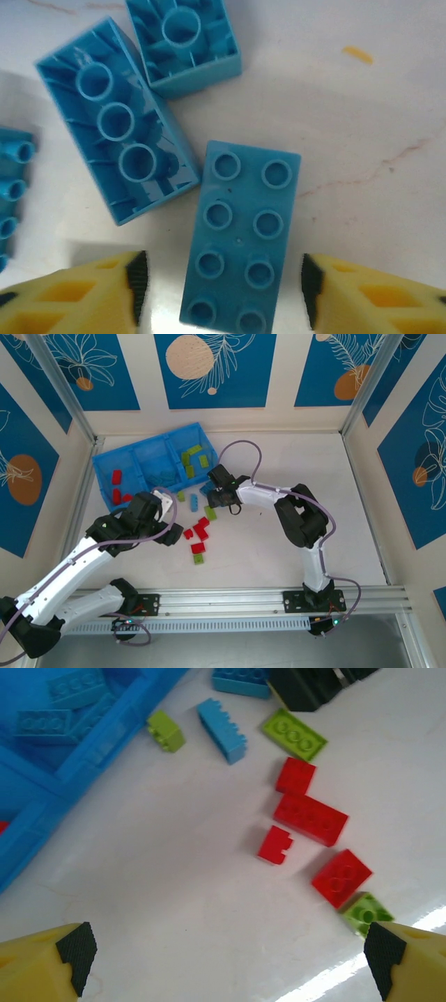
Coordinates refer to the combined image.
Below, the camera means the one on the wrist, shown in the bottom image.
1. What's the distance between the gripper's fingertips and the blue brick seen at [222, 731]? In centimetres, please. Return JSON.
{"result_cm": 22.6}
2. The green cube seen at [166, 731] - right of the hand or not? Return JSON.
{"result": false}
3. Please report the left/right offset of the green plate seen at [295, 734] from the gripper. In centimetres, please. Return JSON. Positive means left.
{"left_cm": -7.3}
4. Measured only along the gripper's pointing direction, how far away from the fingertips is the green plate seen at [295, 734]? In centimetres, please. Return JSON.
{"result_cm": 23.8}
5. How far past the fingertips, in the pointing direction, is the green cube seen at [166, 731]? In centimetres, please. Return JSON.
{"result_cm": 22.6}
